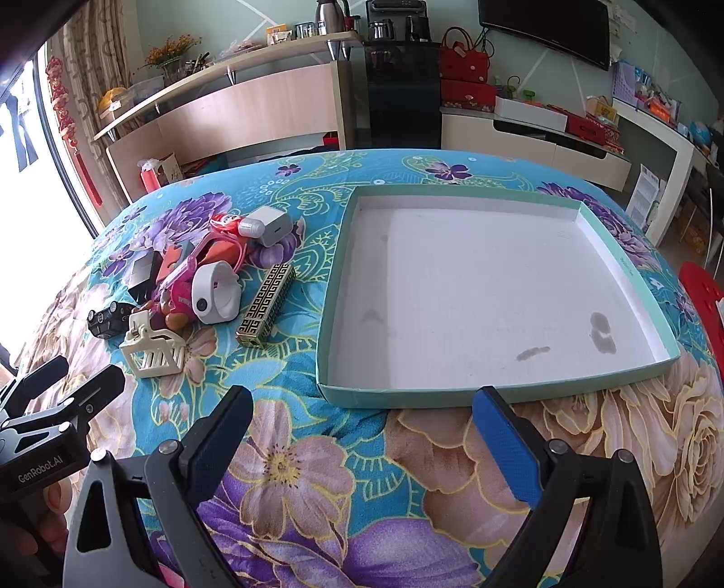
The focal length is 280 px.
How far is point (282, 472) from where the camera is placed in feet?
0.448

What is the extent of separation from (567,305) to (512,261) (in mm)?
67

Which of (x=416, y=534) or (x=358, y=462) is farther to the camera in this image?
(x=358, y=462)

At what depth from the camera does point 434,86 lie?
0.878m

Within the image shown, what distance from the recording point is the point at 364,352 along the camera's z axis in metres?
0.185

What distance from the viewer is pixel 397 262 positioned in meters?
0.238

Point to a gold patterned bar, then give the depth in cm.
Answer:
(267, 305), 20.3 cm

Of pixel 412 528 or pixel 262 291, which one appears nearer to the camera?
pixel 412 528

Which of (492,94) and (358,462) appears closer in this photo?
(358,462)

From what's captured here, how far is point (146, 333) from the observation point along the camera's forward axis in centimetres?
16.2

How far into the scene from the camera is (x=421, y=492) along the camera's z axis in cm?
12.5

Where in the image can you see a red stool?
(704,294)

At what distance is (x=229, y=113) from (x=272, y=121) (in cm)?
26.4

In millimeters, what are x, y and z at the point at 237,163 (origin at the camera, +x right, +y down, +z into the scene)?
(-822, -984, 1527)

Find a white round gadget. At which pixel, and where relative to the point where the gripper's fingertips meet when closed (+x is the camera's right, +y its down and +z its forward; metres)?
[215,299], offset (-0.118, -0.046, 0.072)

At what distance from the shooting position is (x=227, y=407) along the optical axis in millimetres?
89

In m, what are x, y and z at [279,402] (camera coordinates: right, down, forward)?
(-0.052, 0.058, 0.166)

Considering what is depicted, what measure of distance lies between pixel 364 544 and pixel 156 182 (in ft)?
5.314

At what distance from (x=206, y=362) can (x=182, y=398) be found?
3.5 centimetres

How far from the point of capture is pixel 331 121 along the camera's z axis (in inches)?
47.30

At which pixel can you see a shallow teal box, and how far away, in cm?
(394, 396), 14.2 cm
